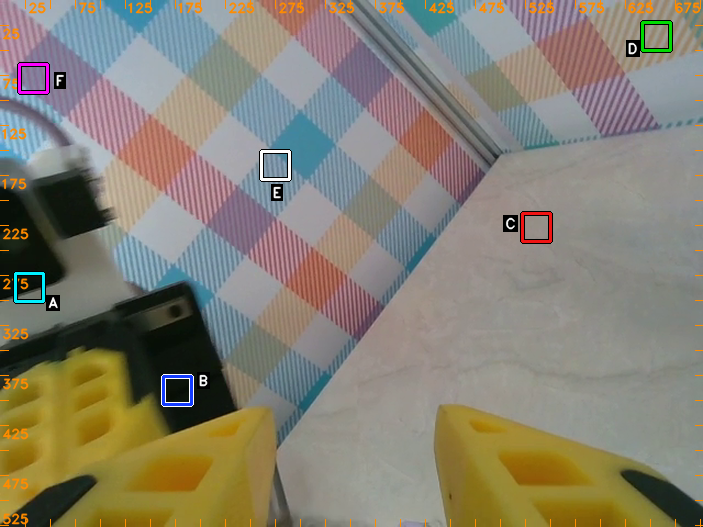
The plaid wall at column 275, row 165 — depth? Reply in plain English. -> Maybe 76.7 cm.
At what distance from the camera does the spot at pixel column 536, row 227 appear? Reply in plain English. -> Depth: 60.6 cm.
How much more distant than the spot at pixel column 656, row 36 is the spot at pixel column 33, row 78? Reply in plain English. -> By about 17.2 cm.
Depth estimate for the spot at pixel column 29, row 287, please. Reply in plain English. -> It's 15.4 cm away.
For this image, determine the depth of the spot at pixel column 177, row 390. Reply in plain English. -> Its depth is about 18.7 cm.
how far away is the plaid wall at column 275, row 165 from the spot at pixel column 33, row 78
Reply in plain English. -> Close to 38.0 cm.
